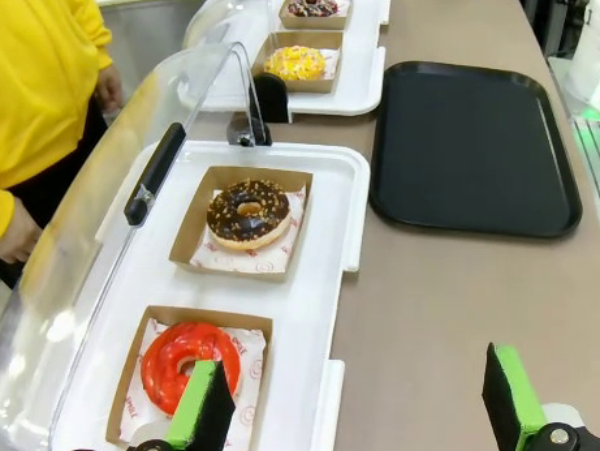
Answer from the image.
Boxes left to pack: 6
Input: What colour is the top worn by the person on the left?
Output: Yellow
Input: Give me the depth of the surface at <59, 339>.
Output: 26 cm
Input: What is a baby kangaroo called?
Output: A joey
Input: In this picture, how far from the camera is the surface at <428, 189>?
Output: 56 cm
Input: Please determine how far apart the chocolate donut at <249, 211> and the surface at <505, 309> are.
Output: 30 cm
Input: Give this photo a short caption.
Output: Donuts set out on a counter
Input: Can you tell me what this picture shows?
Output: Donuts in small cardboard boxes sit on white trays next to an empty serving tray, with a gripper in the foreground and a person standing at the side.
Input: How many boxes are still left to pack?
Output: 6 boxes
